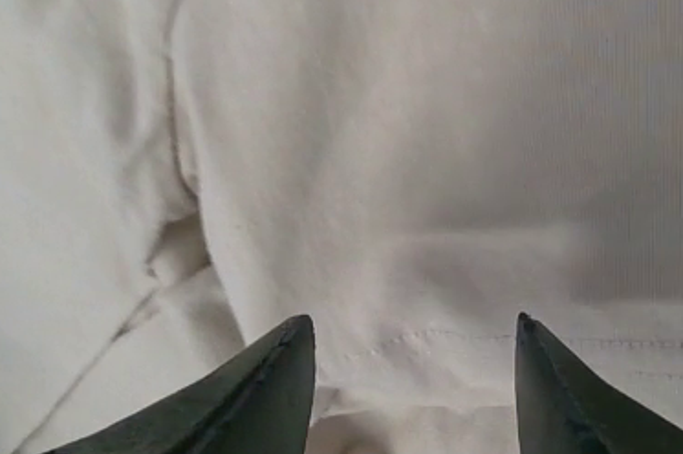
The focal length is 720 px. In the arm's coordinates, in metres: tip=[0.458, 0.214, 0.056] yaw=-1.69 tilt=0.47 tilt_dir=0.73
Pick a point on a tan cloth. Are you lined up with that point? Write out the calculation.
Tan cloth: at (649, 81)
Going straight down, the gripper lands at: (469, 246)
Error right in the image ≈ 0.036 m
Error up in the image ≈ 0.047 m
Image right, in the arm's axes = (cos(yaw), sin(yaw)) = (cos(-1.69), sin(-1.69)) = (-0.119, -0.993)
Image up, in the arm's axes = (-sin(yaw), cos(yaw)) = (0.993, -0.119)
Move = error right × image right + error up × image up = 0.036 × (-0.119, -0.993) + 0.047 × (0.993, -0.119) = (0.042, -0.041) m
Goal = tip + move = (0.458, 0.214) + (0.042, -0.041) = (0.500, 0.173) m
Length of the move = √(0.042² + (-0.041)²) = 0.059 m
Lined up (within 0.02 m)? 0.059 ≥ 0.02, so no
